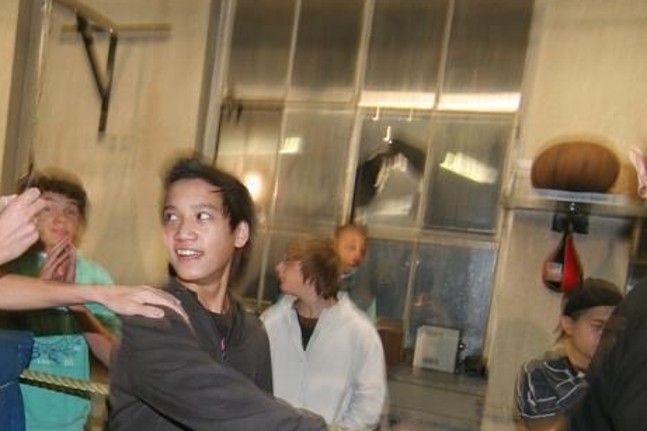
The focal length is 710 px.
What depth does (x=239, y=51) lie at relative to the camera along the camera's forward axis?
5.85 meters

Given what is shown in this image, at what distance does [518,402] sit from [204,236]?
1.93m

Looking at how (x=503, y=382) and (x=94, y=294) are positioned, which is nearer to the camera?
(x=94, y=294)

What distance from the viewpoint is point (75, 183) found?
3.26m

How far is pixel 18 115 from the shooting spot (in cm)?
556

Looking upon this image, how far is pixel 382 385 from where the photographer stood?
144 inches

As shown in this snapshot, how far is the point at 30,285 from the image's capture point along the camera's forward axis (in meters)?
2.08

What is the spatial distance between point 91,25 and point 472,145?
10.1 feet

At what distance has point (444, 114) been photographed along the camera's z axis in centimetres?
558

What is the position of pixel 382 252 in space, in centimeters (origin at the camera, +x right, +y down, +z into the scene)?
(41, 29, 552)

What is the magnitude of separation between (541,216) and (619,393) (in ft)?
11.9

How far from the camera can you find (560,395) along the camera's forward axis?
3.13 meters

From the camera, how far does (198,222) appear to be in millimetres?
1908

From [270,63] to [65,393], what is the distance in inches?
144

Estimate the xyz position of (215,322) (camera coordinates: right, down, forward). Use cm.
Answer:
(-29, 29, 187)

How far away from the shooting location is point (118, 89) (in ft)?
18.6

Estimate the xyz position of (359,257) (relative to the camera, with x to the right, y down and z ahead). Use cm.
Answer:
(22, 29, 483)

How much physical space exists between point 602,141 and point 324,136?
6.12ft

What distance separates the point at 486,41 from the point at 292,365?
306 centimetres

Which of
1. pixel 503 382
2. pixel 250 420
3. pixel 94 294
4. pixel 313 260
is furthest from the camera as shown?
pixel 503 382

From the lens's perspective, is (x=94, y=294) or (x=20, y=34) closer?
(x=94, y=294)

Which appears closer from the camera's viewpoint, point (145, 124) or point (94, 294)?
point (94, 294)

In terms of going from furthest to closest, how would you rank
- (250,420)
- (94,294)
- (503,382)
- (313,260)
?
1. (503,382)
2. (313,260)
3. (94,294)
4. (250,420)
